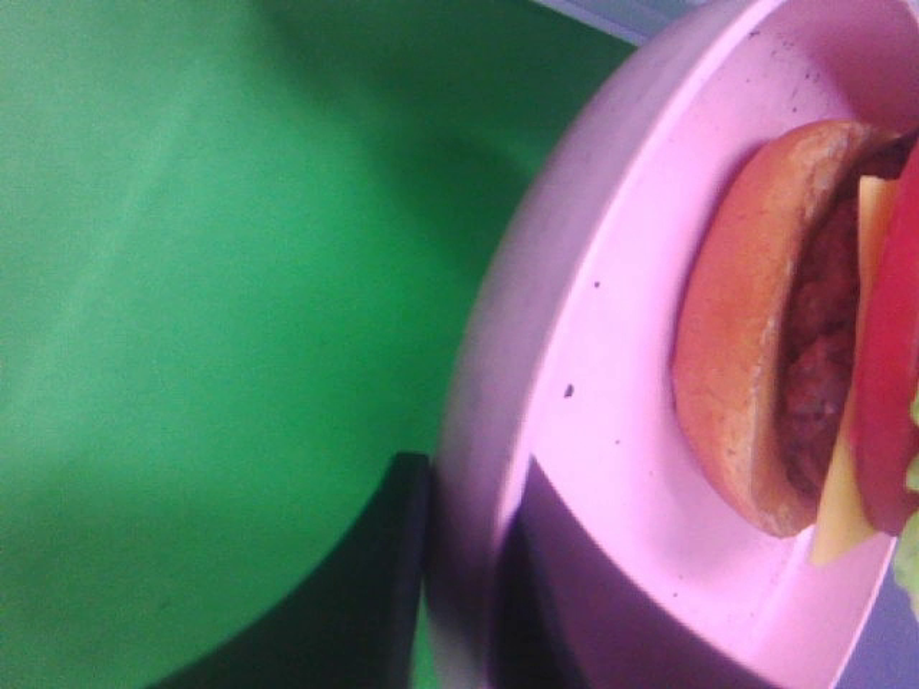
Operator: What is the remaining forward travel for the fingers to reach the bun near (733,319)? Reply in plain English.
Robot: The forward offset of the bun near (733,319) from the gripper's fingertips along the gripper's axis is 43 mm.
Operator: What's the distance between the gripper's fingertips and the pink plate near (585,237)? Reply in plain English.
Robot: The pink plate near (585,237) sits 53 mm from the gripper's fingertips.
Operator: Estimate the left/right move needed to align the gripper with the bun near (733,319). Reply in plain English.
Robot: The sideways correction needed to align the end effector with the bun near (733,319) is 59 mm to the right.
